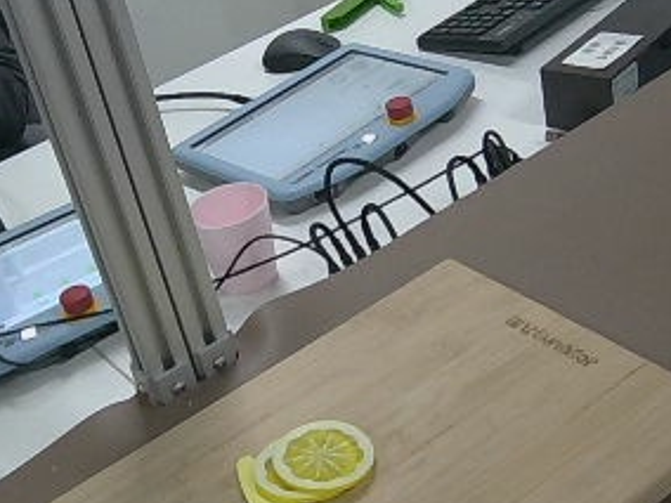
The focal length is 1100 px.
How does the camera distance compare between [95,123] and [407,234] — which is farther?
[407,234]

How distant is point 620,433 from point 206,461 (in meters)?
0.235

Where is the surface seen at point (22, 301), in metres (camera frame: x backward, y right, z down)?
(-1.010, -0.289, 0.046)

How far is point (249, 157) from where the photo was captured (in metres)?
1.165

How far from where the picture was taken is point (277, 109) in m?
1.249

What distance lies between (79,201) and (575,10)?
0.889 metres

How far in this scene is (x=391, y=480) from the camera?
24.03 inches

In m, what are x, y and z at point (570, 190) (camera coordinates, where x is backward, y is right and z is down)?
(-0.850, 0.180, -0.047)

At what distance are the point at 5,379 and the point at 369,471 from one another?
0.461 meters

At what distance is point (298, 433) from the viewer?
641mm

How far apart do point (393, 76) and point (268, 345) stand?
58.7 centimetres

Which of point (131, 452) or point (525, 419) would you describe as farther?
point (131, 452)

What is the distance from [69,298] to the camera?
0.961 m

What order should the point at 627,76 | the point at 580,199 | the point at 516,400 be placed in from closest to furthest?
the point at 516,400
the point at 580,199
the point at 627,76

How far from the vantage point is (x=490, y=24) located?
1.338m

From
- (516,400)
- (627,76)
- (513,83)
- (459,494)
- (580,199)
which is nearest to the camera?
(459,494)

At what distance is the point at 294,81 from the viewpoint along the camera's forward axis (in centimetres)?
129.4

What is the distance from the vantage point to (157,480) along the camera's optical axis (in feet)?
2.115

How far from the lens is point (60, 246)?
107.9cm

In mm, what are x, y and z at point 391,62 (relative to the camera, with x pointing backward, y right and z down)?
(-1290, 65, -223)

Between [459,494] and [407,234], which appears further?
[407,234]

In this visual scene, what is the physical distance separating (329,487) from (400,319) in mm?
159

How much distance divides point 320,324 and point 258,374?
2.36 inches
